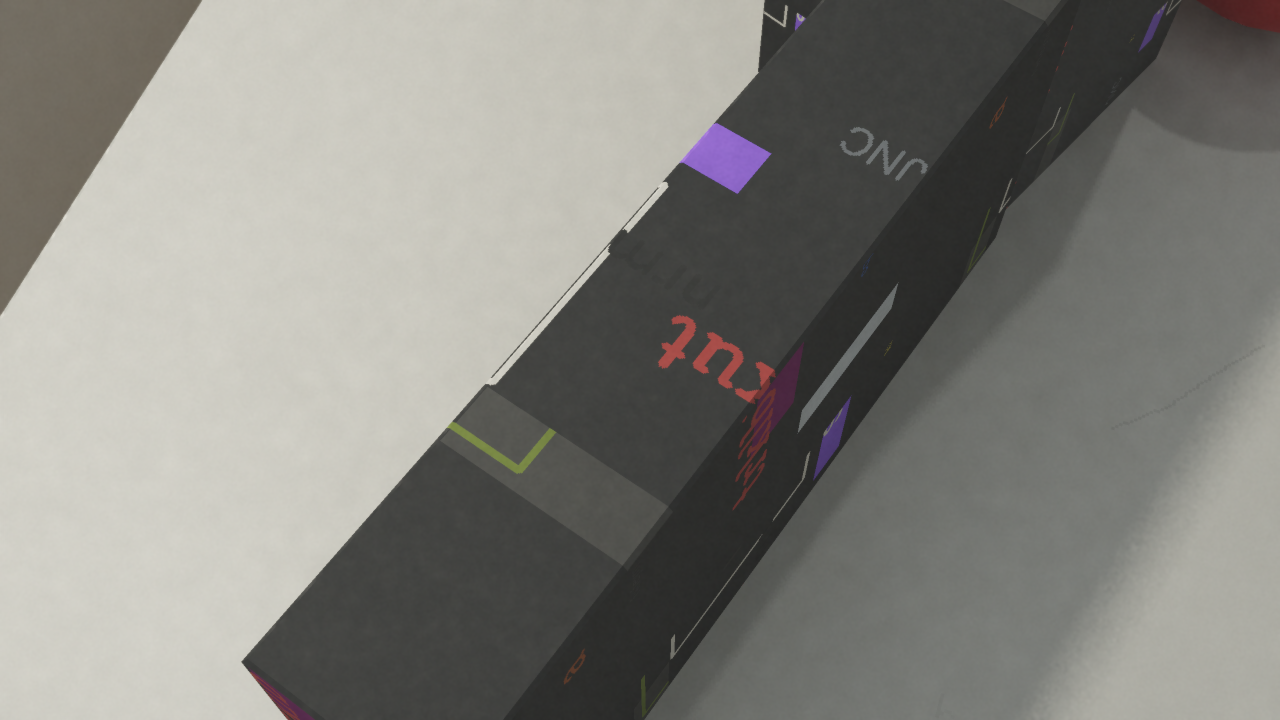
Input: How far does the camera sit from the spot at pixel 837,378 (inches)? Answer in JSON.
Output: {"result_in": 10.8}
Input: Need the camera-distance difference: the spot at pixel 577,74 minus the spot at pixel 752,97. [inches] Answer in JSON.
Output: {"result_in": 4.7}
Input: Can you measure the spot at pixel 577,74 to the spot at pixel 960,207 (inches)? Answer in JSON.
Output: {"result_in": 4.9}
